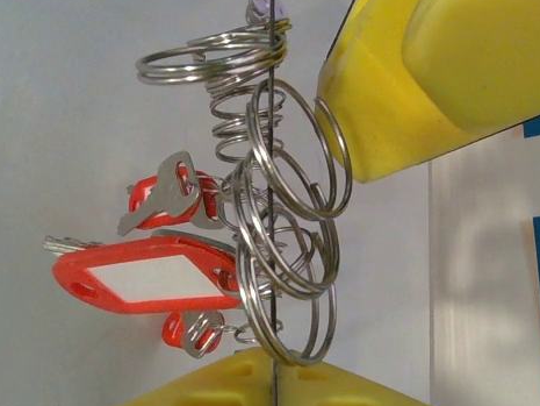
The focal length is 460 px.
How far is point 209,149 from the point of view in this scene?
0.998 feet

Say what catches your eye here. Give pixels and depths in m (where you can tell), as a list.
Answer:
- red tag (151, 283)
- red key (174, 193): 0.134 m

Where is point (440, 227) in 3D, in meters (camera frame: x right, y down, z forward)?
(0.254, 0.036, 0.676)

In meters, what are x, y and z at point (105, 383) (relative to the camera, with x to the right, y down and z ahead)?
(-0.080, 0.088, 0.220)

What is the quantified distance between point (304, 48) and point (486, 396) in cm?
46.6

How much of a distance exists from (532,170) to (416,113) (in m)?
0.646

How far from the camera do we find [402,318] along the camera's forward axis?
527 millimetres

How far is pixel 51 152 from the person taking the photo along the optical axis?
215mm

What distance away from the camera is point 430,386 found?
1.947 ft

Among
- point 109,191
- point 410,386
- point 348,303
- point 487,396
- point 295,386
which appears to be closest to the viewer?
point 295,386

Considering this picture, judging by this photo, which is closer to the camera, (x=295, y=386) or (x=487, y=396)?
(x=295, y=386)

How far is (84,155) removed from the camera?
22.9 centimetres

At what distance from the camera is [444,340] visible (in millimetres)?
610

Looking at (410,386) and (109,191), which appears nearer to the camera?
(109,191)

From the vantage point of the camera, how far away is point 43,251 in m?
0.206

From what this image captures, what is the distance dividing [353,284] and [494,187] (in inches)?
13.30

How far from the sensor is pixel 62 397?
0.663ft

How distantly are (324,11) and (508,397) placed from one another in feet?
1.627
